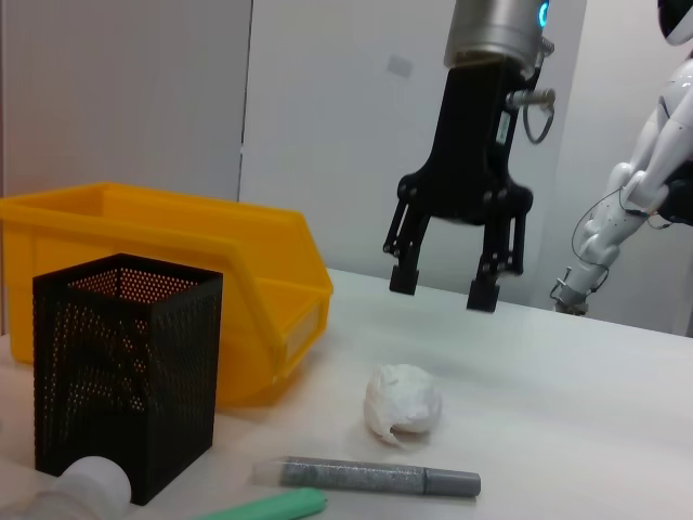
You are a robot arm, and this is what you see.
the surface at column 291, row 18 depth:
839 mm
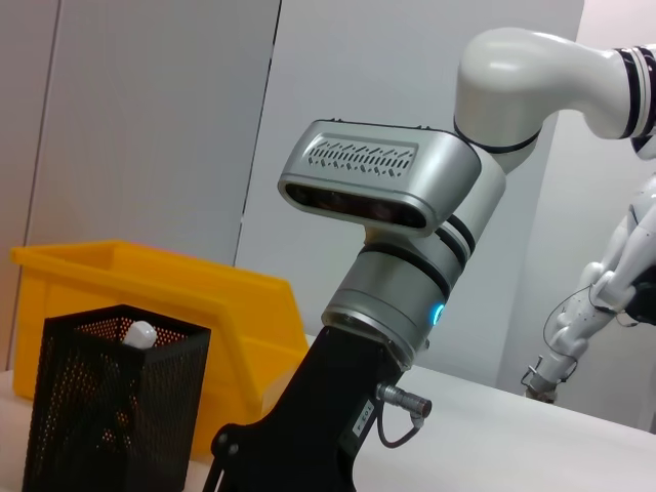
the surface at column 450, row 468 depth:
532 mm
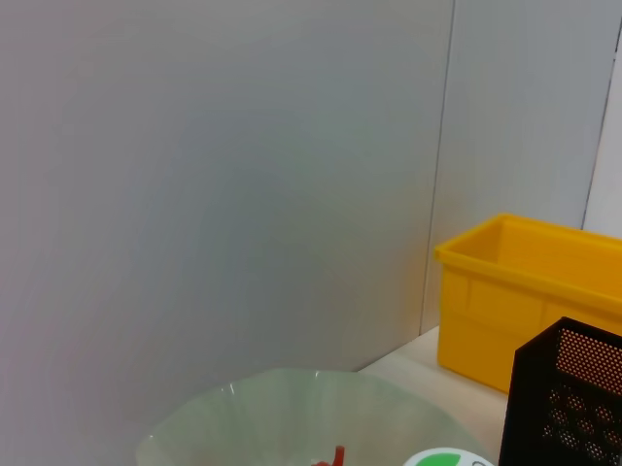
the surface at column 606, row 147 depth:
831 mm
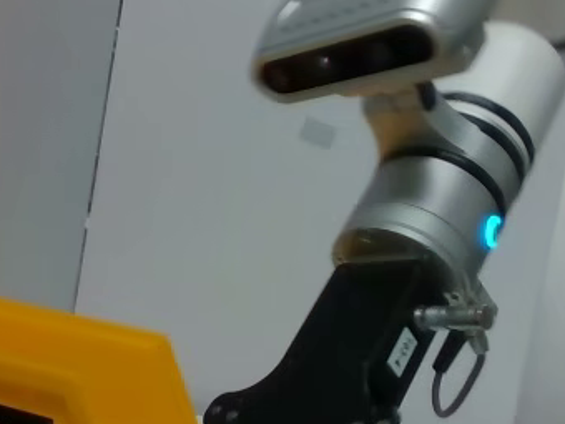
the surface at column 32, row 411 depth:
452 mm
